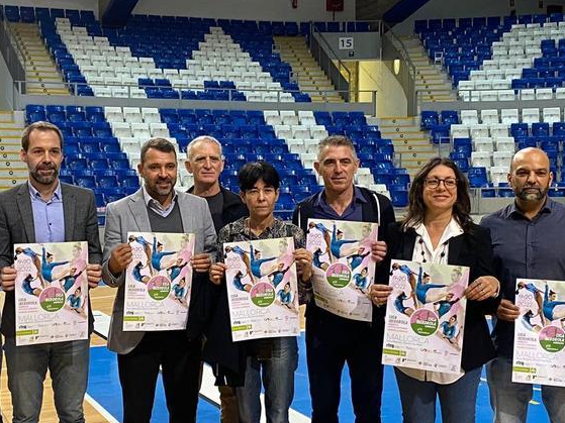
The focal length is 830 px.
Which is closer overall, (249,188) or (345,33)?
(249,188)

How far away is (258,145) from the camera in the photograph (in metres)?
18.3

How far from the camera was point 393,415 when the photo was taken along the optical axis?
17.7 feet

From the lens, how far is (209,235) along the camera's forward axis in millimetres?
3727

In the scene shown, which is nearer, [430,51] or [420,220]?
[420,220]

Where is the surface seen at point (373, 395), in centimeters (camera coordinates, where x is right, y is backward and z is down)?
(39, -360, 79)

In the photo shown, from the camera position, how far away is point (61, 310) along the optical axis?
133 inches

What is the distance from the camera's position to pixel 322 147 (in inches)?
145

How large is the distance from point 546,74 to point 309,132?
631 cm

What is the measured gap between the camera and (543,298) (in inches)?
132

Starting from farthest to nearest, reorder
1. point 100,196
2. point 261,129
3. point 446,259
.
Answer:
1. point 261,129
2. point 100,196
3. point 446,259

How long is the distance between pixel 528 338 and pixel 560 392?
12.2 inches

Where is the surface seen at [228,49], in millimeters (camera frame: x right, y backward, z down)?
(-1456, -22554, -4333)

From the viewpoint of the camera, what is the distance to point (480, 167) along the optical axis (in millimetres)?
18665

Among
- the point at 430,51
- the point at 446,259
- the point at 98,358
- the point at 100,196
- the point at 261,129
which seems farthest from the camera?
the point at 430,51

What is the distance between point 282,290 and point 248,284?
0.15 meters

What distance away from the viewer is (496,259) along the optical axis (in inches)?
137

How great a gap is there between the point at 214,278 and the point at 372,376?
0.80 m

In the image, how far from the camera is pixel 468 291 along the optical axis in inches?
129

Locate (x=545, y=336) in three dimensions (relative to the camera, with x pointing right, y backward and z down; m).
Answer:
(1.02, -3.35, 0.49)

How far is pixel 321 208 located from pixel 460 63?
778 inches

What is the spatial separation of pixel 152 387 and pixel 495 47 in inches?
819
